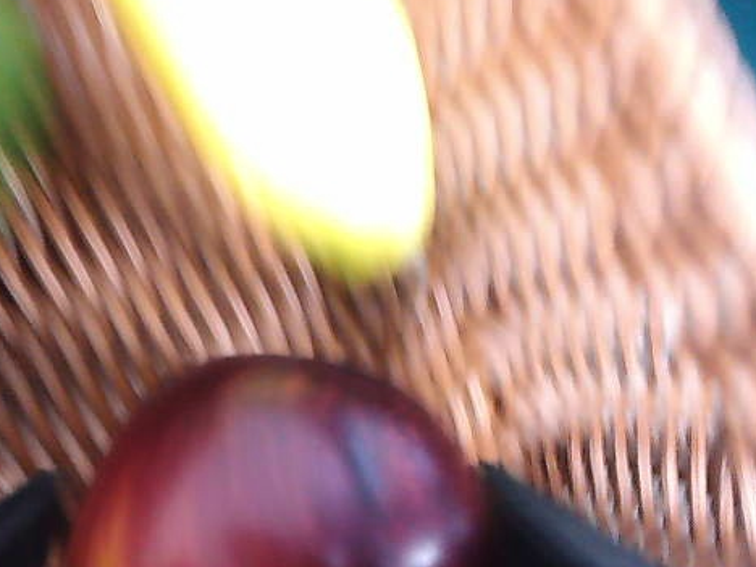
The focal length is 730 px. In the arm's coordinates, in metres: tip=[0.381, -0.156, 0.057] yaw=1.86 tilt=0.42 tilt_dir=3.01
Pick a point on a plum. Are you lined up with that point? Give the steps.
Plum: at (275, 537)
Where the gripper would land: (278, 487)
Gap right in the picture ≈ -0.007 m
Gap up in the picture ≈ 0.002 m
Picture right, in the arm's axes = (cos(yaw), sin(yaw)) = (cos(1.86), sin(1.86)) = (-0.285, 0.958)
Picture up, in the arm's axes = (-sin(yaw), cos(yaw)) = (-0.958, -0.285)
Move = gap right * picture right + gap up * picture up = -0.007 * (-0.285, 0.958) + 0.002 * (-0.958, -0.285) = (0.000, -0.007) m
Goal = tip + move = (0.381, -0.156) + (0.000, -0.007) = (0.381, -0.163) m
Distance to move = sqrt(0.000^2 + (-0.007)^2) = 0.007 m
Lined up (within 0.02 m)? 0.007 < 0.02, so yes
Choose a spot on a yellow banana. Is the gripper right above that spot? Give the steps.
Yellow banana: at (275, 83)
Where the gripper would land: (278, 487)
Gap right in the picture ≈ -0.004 m
Gap up in the picture ≈ 0.062 m
Picture right, in the arm's axes = (cos(yaw), sin(yaw)) = (cos(1.86), sin(1.86)) = (-0.285, 0.958)
Picture up, in the arm's axes = (-sin(yaw), cos(yaw)) = (-0.958, -0.285)
Move = gap right * picture right + gap up * picture up = -0.004 * (-0.285, 0.958) + 0.062 * (-0.958, -0.285) = (-0.058, -0.022) m
Goal = tip + move = (0.381, -0.156) + (-0.058, -0.022) = (0.323, -0.178) m
Distance to move = sqrt((-0.058)^2 + (-0.022)^2) = 0.062 m
Lined up (within 0.02 m)? 0.062 >= 0.02, so no
